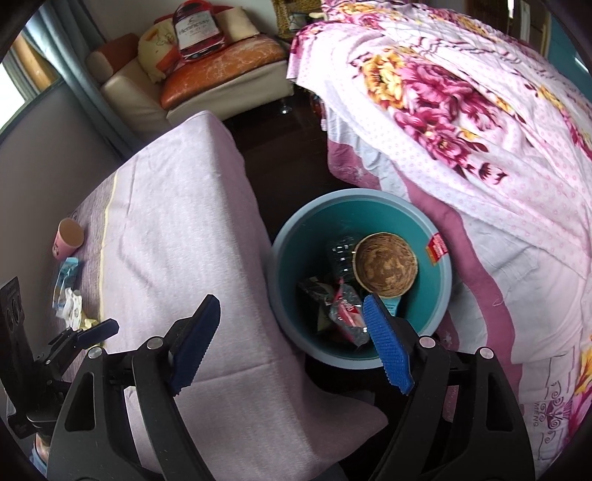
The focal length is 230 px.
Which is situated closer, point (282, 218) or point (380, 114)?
point (380, 114)

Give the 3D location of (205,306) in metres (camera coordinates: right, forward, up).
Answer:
(-0.041, 0.099, -0.032)

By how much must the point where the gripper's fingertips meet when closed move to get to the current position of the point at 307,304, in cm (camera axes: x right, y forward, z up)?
(2.3, 22.0, -6.7)

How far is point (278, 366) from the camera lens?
0.19m

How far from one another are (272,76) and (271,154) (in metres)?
0.40

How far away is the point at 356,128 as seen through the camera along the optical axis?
0.38m

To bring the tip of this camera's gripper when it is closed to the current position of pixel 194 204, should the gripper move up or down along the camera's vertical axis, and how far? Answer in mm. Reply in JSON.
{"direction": "up", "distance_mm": 84}

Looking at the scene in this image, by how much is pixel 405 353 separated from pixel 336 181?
2.974 ft

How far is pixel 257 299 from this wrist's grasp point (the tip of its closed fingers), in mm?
106

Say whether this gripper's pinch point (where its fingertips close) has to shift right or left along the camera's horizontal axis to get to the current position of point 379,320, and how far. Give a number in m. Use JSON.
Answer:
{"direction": "right", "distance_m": 0.039}

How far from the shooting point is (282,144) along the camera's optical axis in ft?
3.54

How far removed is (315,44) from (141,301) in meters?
0.64

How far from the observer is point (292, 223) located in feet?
1.00

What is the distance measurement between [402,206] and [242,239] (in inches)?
8.49

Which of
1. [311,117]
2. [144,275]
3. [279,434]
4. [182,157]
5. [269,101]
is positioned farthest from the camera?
[311,117]

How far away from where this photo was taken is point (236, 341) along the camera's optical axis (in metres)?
0.20

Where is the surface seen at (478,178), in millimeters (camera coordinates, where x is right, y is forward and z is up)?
(200, 177, 66)

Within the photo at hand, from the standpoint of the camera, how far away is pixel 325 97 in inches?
18.13

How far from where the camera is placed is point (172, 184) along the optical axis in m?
0.32

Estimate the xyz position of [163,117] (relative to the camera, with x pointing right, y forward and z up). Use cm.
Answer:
(-62.4, 86.3, 58.9)

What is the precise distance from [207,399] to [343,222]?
307 millimetres

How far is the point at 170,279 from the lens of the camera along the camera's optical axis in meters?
0.25

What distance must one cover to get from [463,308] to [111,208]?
67.0cm

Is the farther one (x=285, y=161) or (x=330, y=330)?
(x=285, y=161)

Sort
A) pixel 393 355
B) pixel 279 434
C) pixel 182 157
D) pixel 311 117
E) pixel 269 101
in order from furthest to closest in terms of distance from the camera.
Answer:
pixel 311 117 → pixel 269 101 → pixel 182 157 → pixel 279 434 → pixel 393 355

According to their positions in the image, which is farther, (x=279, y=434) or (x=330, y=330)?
(x=330, y=330)

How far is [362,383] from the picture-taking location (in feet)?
1.01
